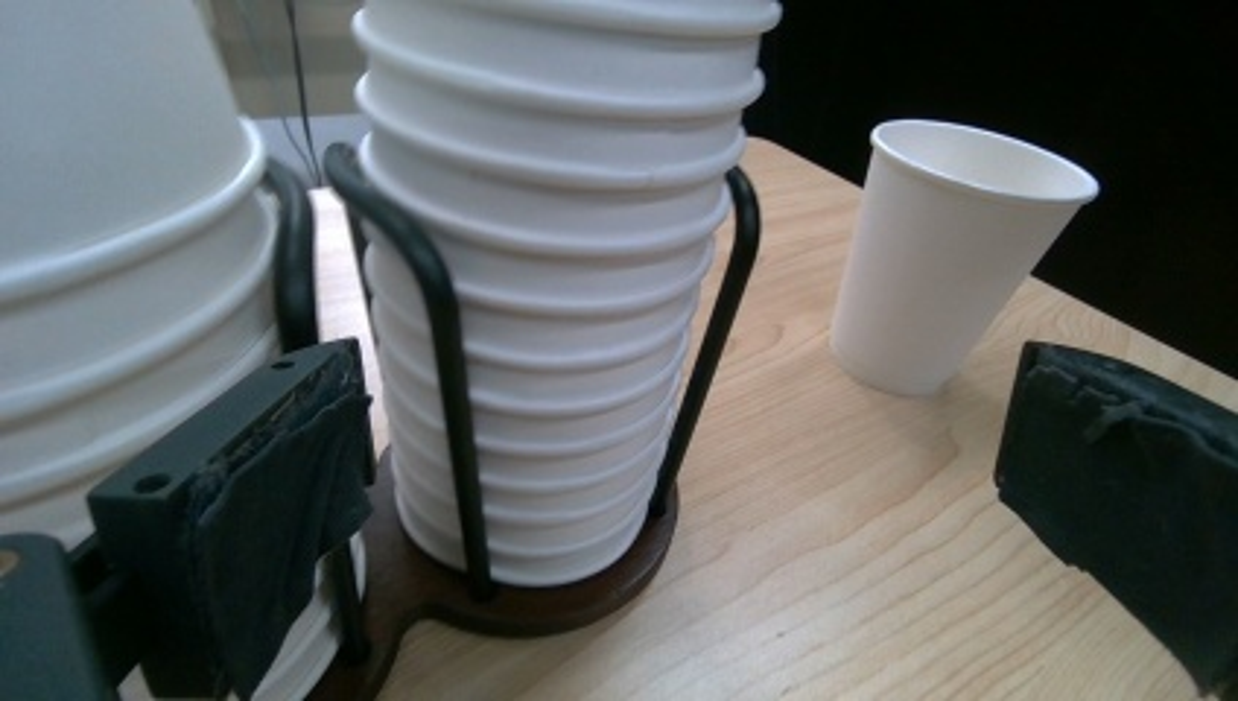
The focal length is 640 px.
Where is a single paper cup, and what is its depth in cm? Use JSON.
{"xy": [947, 246], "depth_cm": 25.6}
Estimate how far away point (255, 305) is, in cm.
10.7
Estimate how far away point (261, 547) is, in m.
0.066
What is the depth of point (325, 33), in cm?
133.8
